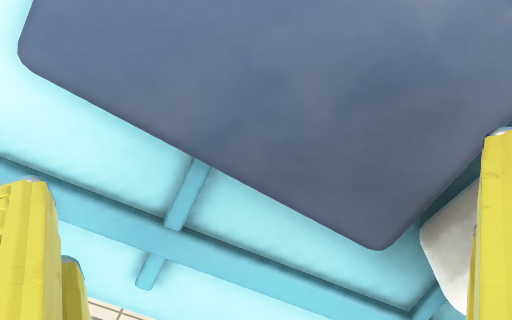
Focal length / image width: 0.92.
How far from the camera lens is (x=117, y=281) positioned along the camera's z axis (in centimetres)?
21.4

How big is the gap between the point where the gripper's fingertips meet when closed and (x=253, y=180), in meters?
0.02

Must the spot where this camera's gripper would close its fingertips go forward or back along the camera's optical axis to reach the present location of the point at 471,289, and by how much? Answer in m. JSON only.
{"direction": "back", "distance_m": 0.026}

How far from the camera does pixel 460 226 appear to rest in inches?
6.80

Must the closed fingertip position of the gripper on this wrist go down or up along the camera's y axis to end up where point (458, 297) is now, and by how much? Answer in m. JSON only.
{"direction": "down", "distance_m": 0.030}

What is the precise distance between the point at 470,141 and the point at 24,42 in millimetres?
144

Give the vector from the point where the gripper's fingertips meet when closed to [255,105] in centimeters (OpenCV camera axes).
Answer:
(-0.3, -3.4, 0.5)

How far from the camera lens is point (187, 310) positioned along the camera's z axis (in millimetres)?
222

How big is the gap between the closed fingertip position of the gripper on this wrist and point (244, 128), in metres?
0.03

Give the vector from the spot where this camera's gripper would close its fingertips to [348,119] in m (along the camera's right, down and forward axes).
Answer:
(0.027, -0.029, 0.007)

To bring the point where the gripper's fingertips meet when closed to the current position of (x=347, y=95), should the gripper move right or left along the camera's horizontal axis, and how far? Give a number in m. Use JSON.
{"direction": "right", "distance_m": 0.026}

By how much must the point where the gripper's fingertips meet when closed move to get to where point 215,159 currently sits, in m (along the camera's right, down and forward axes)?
(-0.017, -0.016, 0.015)

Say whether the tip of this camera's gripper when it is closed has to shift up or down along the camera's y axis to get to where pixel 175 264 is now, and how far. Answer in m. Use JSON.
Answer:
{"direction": "down", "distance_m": 0.030}

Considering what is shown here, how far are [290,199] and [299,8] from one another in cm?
6.6

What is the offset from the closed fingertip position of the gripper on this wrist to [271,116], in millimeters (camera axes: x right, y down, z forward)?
(2, -30, 7)

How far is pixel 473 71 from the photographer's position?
0.14 metres

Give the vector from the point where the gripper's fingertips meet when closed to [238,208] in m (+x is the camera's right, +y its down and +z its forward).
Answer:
(-0.010, 0.004, 0.048)

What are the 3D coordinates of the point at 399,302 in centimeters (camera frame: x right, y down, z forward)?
(6.6, 6.5, 21.8)

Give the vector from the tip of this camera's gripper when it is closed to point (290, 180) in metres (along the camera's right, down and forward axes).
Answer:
(0.009, -0.009, 0.018)

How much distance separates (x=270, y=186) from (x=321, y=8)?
62 mm
